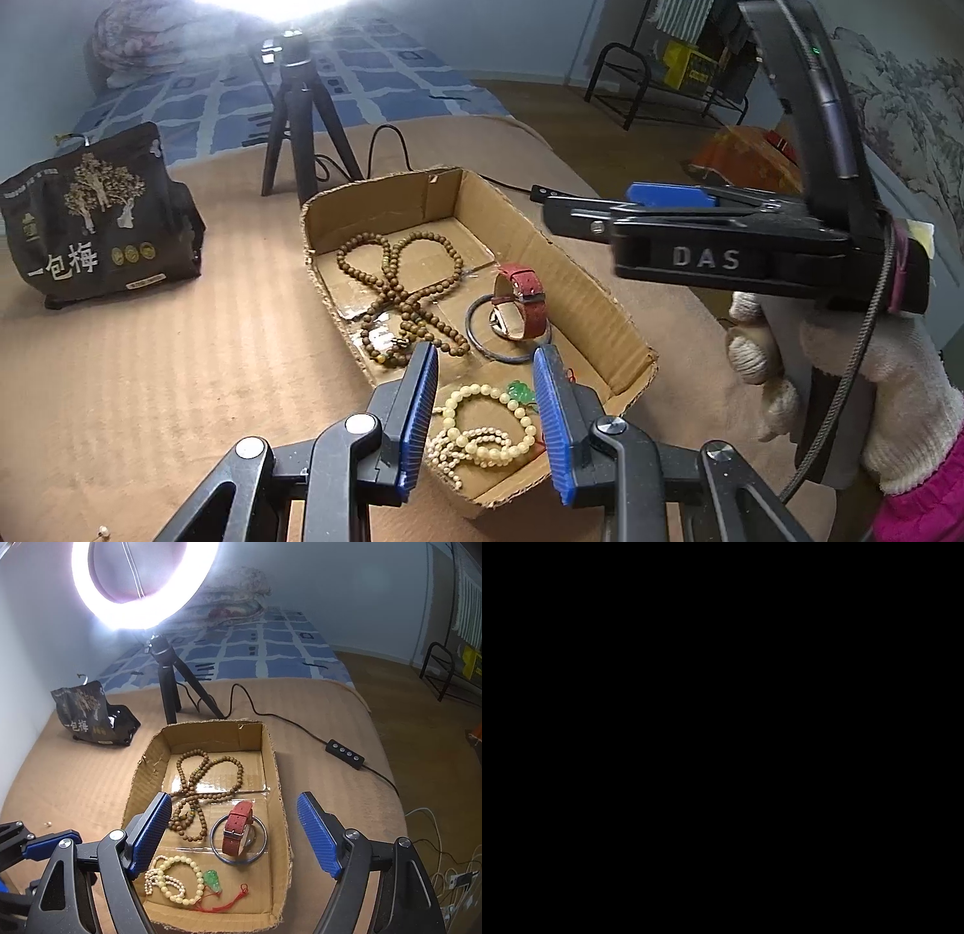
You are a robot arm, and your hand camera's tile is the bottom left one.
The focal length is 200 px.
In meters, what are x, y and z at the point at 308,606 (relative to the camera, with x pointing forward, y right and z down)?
(1.149, 0.497, -0.955)

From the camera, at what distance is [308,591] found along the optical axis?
1062mm

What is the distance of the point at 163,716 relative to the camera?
0.411 meters

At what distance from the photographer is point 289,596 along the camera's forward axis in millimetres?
1117

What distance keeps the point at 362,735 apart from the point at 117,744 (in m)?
0.493

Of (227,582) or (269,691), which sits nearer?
(269,691)

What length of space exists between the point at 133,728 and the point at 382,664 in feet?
5.685

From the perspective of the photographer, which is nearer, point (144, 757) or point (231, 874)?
point (231, 874)

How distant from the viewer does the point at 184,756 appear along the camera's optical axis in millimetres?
314

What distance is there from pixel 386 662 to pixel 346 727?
59.48 inches

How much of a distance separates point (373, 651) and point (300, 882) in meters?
1.782

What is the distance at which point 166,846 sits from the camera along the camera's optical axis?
0.217 meters

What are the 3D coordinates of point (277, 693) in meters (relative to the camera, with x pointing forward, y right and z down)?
(0.429, 0.082, -0.099)

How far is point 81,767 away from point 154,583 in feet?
1.253

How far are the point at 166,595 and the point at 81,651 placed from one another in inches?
29.77

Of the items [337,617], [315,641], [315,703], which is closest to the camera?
[315,703]

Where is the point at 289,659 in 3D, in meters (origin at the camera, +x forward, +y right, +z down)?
(0.579, 0.156, -0.247)

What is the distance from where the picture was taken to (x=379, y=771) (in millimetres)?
272

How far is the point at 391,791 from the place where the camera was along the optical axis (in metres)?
0.243

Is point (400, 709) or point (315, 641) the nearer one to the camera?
point (315, 641)

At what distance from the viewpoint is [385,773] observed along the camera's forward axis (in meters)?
0.267

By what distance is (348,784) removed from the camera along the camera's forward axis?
0.262 m

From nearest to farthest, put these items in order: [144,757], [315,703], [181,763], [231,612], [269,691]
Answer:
1. [144,757]
2. [181,763]
3. [315,703]
4. [269,691]
5. [231,612]
